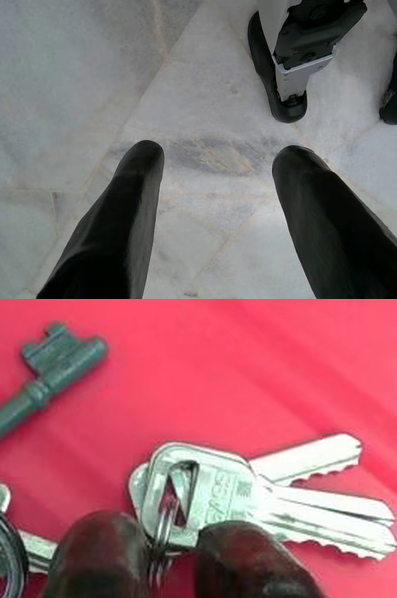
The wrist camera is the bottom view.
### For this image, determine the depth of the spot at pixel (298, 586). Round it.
roughly 0.07 m

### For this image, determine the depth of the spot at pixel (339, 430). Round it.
roughly 0.13 m

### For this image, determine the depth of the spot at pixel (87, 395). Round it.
roughly 0.12 m

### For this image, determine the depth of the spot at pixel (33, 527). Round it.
roughly 0.11 m

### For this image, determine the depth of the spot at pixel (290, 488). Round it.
roughly 0.12 m

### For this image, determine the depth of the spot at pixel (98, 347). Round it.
roughly 0.12 m

